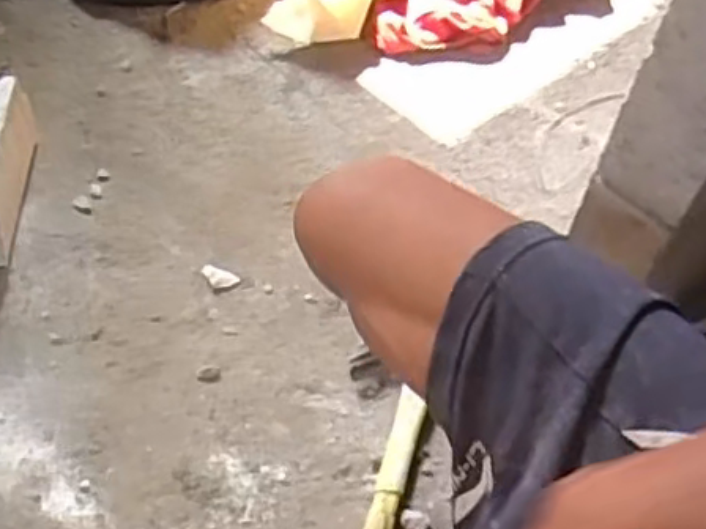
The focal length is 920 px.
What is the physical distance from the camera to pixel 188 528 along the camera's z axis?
729mm

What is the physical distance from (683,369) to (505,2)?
69.9 cm

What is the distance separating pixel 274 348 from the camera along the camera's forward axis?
0.837 meters

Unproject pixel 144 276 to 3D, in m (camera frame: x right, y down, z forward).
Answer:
(-0.202, 0.012, 0.871)

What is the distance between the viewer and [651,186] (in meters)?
0.667

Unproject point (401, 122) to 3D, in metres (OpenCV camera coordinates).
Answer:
(0.052, -0.161, 1.036)

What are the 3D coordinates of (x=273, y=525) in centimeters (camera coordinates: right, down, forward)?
(-6.5, 20.5, 73.9)

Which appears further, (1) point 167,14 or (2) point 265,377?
(1) point 167,14

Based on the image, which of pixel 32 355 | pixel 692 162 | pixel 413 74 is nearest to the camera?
pixel 692 162

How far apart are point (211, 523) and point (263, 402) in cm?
11.5

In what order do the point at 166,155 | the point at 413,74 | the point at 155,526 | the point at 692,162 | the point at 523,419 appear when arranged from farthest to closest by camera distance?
the point at 413,74
the point at 166,155
the point at 155,526
the point at 692,162
the point at 523,419

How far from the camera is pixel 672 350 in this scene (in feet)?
1.700

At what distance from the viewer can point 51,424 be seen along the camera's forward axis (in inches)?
30.12

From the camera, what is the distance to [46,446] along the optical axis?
754 mm

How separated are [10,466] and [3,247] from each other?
208 millimetres

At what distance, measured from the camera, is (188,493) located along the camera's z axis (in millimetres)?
746

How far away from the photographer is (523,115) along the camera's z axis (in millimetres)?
1052

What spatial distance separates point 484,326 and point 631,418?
0.288ft

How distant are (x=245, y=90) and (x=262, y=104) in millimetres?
39

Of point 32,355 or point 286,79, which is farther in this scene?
point 286,79

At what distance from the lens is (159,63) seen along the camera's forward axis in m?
1.052

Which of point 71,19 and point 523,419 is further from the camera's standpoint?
point 71,19

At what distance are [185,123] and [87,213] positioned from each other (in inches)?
6.42
